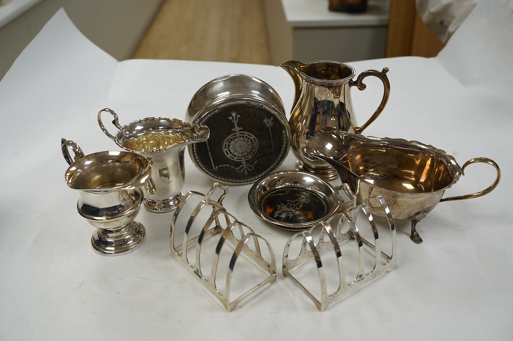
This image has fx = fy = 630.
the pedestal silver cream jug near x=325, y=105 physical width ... 10.5 cm
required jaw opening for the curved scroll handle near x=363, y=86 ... 3.9 cm
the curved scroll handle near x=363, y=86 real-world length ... 6.4 cm
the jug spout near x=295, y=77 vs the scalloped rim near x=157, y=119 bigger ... the scalloped rim
